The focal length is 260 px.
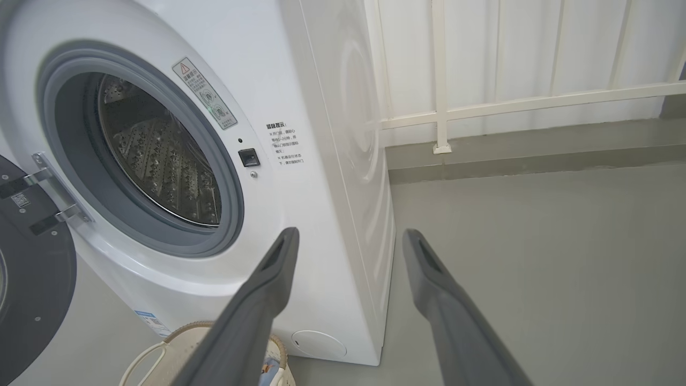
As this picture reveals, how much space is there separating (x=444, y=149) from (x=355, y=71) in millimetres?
725

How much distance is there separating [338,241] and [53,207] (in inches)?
18.79

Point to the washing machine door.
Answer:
(32, 279)

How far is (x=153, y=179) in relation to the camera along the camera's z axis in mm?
521

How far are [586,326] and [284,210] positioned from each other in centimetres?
58.6

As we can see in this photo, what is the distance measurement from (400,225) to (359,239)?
1.592ft

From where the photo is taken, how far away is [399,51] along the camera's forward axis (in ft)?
3.04

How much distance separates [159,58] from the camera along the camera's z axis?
265mm

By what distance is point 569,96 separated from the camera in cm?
86.0

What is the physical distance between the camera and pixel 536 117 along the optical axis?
1.03 metres

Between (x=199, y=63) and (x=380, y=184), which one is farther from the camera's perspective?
(x=380, y=184)

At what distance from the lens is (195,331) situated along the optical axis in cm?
51.8

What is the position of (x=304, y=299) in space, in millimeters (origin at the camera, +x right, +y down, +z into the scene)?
(-57, 163, 405)

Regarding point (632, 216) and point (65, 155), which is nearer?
point (65, 155)

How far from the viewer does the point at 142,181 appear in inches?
19.68

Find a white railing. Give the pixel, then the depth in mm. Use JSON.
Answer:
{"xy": [511, 105], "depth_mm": 910}

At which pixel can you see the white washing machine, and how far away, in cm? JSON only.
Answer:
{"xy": [321, 106], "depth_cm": 26.9}

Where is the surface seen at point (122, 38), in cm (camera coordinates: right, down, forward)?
(-22.5, -16.1, 26.1)

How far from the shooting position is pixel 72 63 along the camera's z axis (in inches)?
11.38

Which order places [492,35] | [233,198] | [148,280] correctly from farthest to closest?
[492,35] → [148,280] → [233,198]

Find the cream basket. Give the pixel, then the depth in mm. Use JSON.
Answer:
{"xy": [177, 348], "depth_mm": 508}
